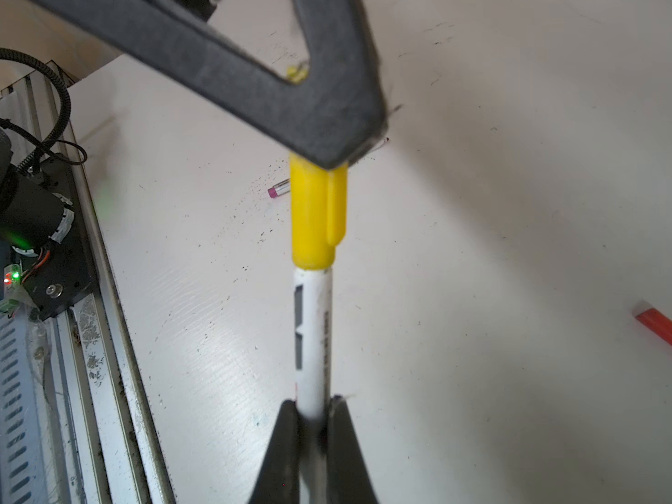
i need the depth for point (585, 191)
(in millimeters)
Roughly 275 mm.
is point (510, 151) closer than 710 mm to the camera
Yes.
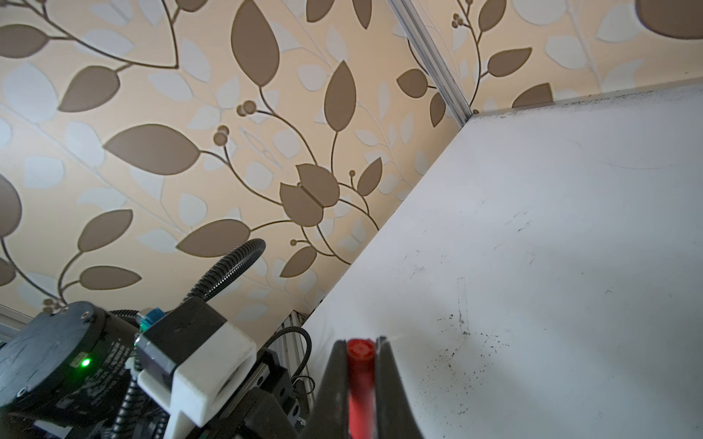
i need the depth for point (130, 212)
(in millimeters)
Roughly 507 mm.
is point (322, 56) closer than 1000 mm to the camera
Yes.
